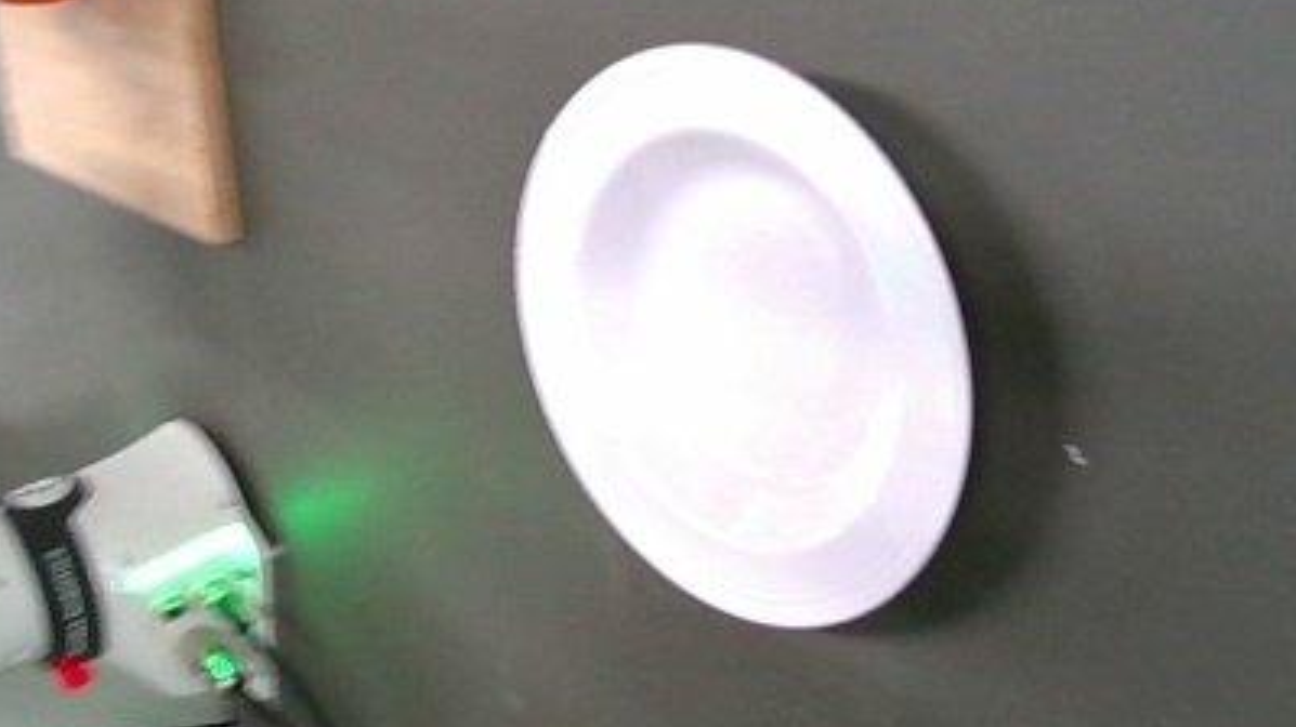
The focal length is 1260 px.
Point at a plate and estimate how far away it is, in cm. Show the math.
Location: (735, 300)
Opposite edges: (618, 62), (870, 608)
Size in the image = sqrt((870 - 618)^2 + (608 - 62)^2) = 601 px
Physical size: about 21.4 cm
Depth = focal length * physical size / size in the image = 1260 * 21.4 / 601 = 44.9 cm
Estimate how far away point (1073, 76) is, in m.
0.370
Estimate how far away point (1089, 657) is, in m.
0.422
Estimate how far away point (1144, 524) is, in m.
0.394
